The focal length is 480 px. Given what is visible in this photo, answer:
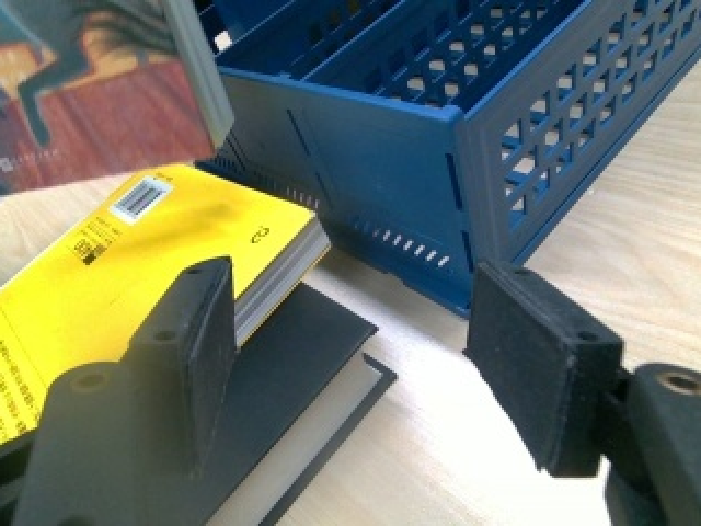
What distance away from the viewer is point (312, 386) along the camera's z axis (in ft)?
0.528

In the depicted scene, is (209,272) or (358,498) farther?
(358,498)

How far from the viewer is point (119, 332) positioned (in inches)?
7.16

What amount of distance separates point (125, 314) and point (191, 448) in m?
0.132

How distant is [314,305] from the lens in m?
0.184

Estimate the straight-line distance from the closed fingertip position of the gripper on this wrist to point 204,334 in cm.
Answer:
4.1

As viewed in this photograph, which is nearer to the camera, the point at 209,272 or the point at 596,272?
the point at 209,272

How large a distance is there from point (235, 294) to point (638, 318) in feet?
0.494

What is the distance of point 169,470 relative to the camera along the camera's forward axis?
2.93 inches

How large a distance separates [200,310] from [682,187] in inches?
8.77

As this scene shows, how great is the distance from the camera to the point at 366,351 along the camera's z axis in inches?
8.27

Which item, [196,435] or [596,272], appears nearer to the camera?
[196,435]

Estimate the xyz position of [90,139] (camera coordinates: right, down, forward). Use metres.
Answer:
(-0.102, -0.049, 0.178)

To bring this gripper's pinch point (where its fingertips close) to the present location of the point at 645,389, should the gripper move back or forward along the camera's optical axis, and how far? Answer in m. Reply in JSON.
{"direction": "back", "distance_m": 0.045}

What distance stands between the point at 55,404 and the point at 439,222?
0.483 feet

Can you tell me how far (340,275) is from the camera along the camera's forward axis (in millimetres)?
245

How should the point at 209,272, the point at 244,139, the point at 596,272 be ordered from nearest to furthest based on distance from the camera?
the point at 209,272, the point at 596,272, the point at 244,139

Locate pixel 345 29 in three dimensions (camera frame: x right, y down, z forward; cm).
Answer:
(-0.4, -14.7, 30.0)

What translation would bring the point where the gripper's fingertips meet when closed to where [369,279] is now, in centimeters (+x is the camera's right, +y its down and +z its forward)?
(1.0, 0.0, 12.4)

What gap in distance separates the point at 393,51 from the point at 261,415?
6.89 inches

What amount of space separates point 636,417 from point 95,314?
0.195 m

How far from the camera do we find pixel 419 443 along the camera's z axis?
7.01 inches

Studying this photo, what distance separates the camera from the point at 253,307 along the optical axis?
7.04 inches

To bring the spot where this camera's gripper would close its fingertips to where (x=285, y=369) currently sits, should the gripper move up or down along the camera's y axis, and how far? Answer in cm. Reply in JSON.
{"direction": "down", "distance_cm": 3.0}

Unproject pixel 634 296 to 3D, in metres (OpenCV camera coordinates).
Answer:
(0.109, 0.013, 0.193)

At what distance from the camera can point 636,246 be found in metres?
0.207

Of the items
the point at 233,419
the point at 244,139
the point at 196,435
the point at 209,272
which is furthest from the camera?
the point at 244,139
